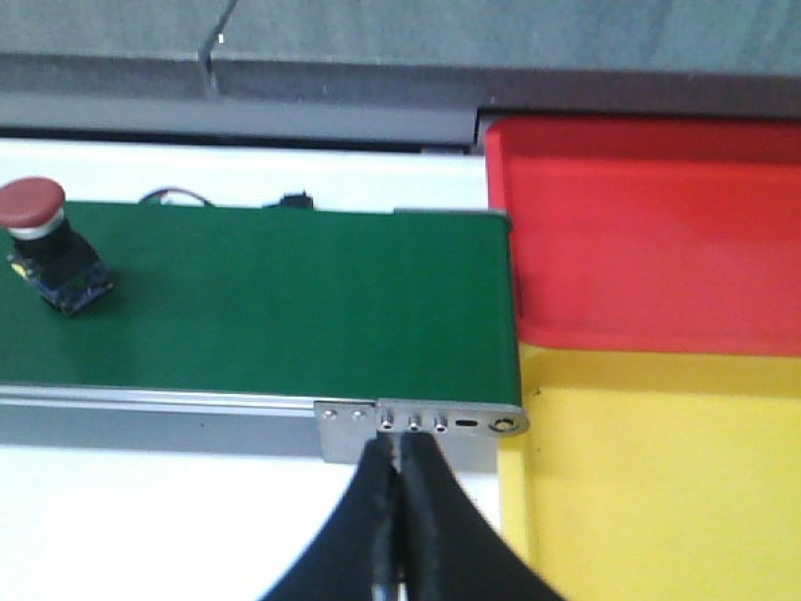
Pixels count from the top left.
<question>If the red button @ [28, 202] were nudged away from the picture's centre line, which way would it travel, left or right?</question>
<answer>left</answer>
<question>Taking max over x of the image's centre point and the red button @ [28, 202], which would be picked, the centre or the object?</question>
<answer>the centre</answer>
